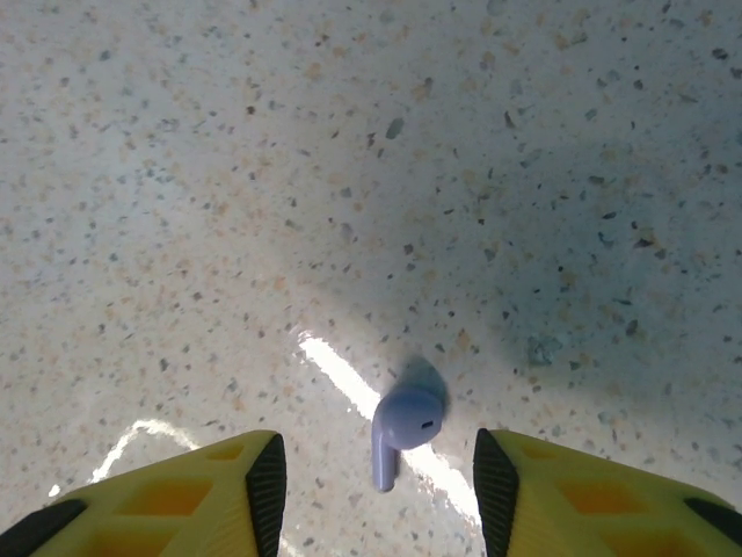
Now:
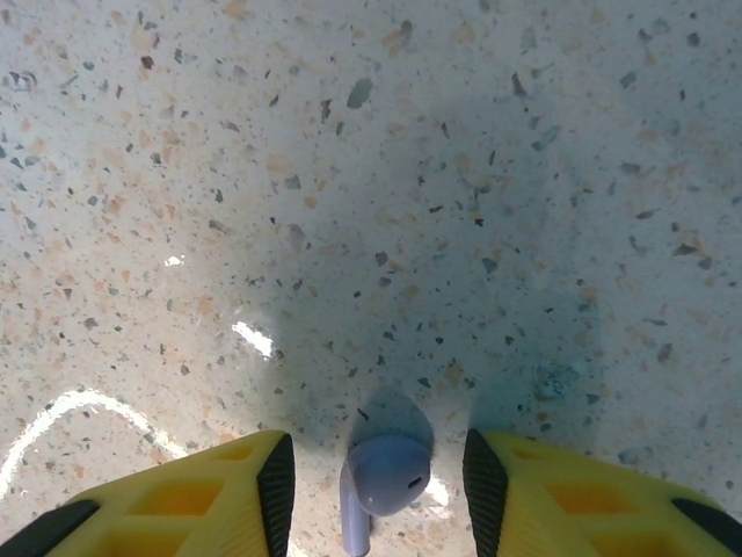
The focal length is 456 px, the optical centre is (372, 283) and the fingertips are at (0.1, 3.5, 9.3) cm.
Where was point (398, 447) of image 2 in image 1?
[419, 399]
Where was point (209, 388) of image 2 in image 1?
[277, 348]
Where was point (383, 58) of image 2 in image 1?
[411, 103]
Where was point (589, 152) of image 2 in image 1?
[564, 168]
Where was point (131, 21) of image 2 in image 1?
[243, 83]
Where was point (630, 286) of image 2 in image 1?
[600, 272]
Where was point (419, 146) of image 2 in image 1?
[436, 165]
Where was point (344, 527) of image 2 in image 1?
[375, 469]
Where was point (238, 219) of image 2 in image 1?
[305, 219]
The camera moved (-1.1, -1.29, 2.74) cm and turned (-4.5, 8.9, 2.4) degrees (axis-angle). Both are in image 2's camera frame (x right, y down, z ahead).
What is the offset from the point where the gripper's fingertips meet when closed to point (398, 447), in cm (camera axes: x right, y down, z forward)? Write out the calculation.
In image 1: (419, 399)
Lens distortion: small
Corrected for the turn = (419, 399) rotated by (4.5, -8.9, -2.4) degrees = (352, 360)
Disparity in y = 360 − 447 = -87 px
Pixels from centre = 360 − 283 = 77 px
Depth = (focal length × move down − pixels from centre × move ahead) ÷ disparity = (456 × (-1.29) − 77 × 2.74) ÷ (-87) = (-588.24 − 210.98) ÷ (-87) = -799.22 ÷ (-87) = 9.2 cm
Right of the camera = (x − centre x) × depth ÷ focal length = (398 − 372) × 9.2 ÷ 456 = 0.5 cm
Down from the camera = (y − centre y) × depth ÷ focal length = (447 − 283) × 9.2 ÷ 456 = 3.3 cm
From the fingertips = (right, down, depth) − fingertips = (0.5, 3.3, 9.2) − (0.1, 3.5, 9.3) = (0.4, -0.2, -0.1) cm
Between the fingers? yes
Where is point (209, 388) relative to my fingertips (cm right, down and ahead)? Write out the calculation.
In image 1: (277, 348)
Lens distortion: small
Corrected for the turn = (277, 348) rotated by (4.5, -8.9, -2.4) degrees = (203, 319)
Disparity in y = 319 − 388 = -69 px
Pixels from centre = 319 − 283 = 36 px
Depth = (focal length × move down − pixels from centre × move ahead) ÷ disparity = (456 × (-1.29) − 36 × 2.74) ÷ (-69) = (-588.24 − 98.64) ÷ (-69) = -686.88 ÷ (-69) = 10.0 cm
Right of the camera = (x − centre x) × depth ÷ focal length = (209 − 372) × 10.0 ÷ 456 = -3.6 cm
Down from the camera = (y − centre y) × depth ÷ focal length = (388 − 283) × 10.0 ÷ 456 = 2.3 cm
From the fingertips = (right, down, depth) − fingertips = (-3.6, 2.3, 10.0) − (0.1, 3.5, 9.3) = (-3.7, -1.2, 0.7) cm
Between the fingers? maybe
